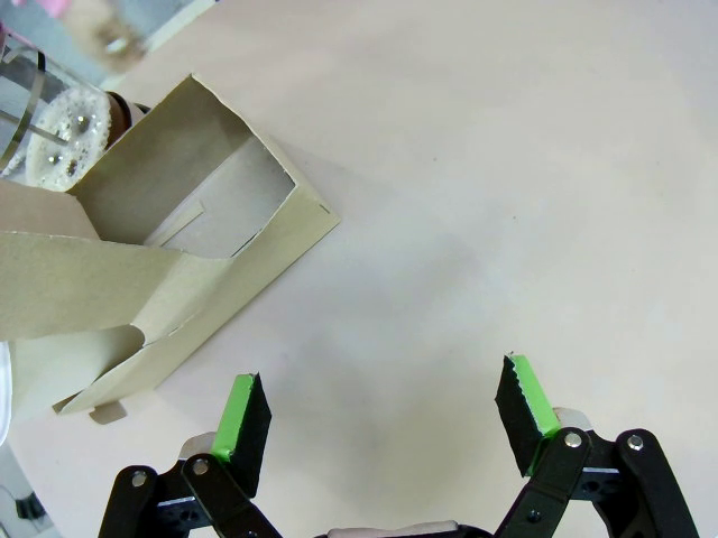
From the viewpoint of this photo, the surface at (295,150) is 24.9 centimetres away.
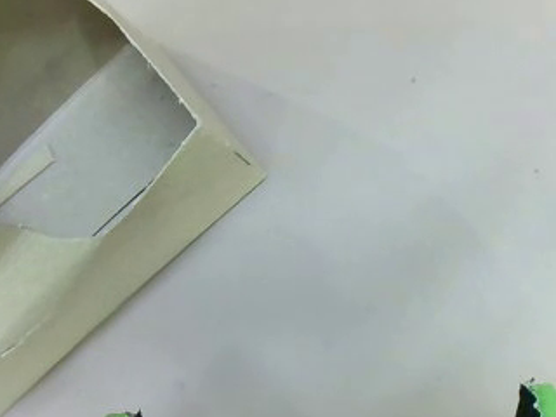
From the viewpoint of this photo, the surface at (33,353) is 21.9 centimetres away.
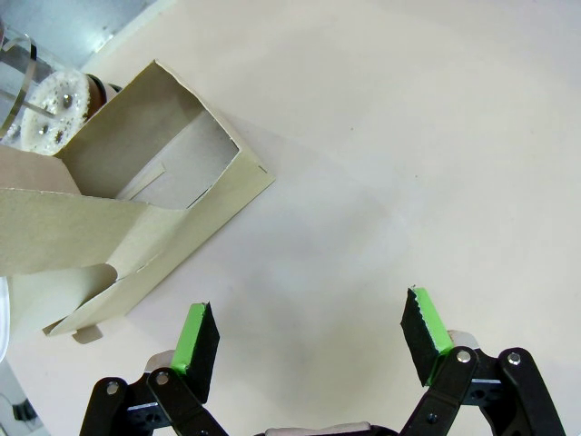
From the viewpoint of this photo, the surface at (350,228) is 23.3 centimetres away.
